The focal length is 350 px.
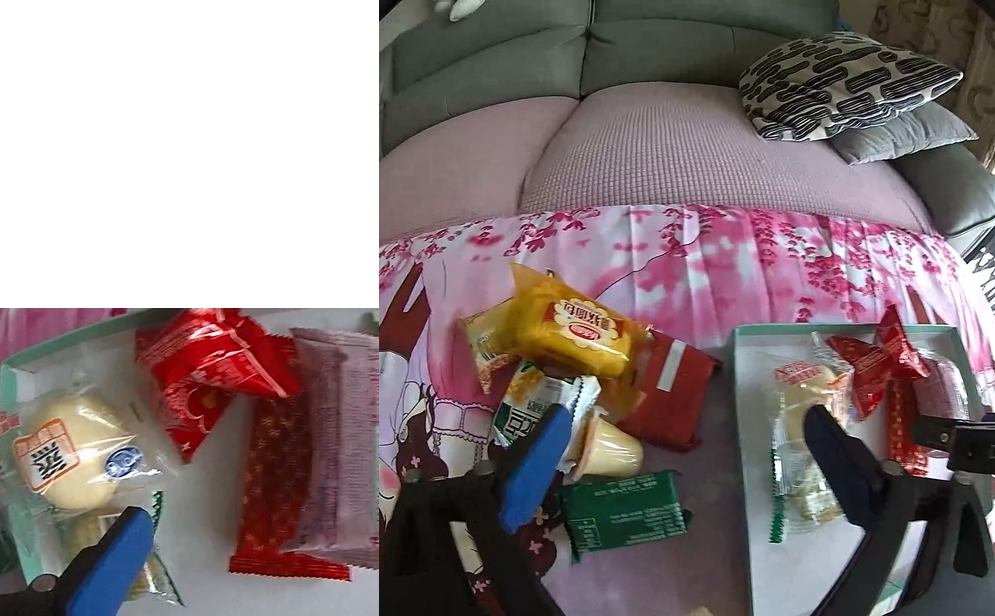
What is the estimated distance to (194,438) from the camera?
172 millimetres

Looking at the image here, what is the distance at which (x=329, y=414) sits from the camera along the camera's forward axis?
0.127 metres

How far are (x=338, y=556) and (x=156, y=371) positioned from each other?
0.107m

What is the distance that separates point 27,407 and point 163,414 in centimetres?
7.1

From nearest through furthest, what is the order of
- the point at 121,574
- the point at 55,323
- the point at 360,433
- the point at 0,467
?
the point at 121,574 < the point at 360,433 < the point at 0,467 < the point at 55,323

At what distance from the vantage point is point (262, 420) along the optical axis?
16.7 cm

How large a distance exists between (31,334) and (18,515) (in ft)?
0.399

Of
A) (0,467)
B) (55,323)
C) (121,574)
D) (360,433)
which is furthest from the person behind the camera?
(55,323)

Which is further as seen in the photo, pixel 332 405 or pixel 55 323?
pixel 55 323

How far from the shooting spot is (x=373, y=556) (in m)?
0.126

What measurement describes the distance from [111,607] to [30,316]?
21.5cm

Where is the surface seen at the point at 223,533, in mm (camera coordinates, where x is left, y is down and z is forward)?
(-17, 38, 186)

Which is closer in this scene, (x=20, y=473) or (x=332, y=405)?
(x=332, y=405)

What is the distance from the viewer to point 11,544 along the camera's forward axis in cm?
23.1

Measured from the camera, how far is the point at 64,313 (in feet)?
0.696

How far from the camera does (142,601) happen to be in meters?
0.204

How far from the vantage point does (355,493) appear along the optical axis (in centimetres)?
11.8

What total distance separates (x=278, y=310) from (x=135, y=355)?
0.262 feet

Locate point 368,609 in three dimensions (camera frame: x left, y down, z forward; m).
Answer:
(-0.093, 0.088, 0.166)

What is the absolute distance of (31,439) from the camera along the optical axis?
0.158m

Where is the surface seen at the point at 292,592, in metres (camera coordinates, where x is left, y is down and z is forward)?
(-0.052, 0.074, 0.178)

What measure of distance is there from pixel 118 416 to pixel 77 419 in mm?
23

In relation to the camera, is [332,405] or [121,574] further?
[332,405]
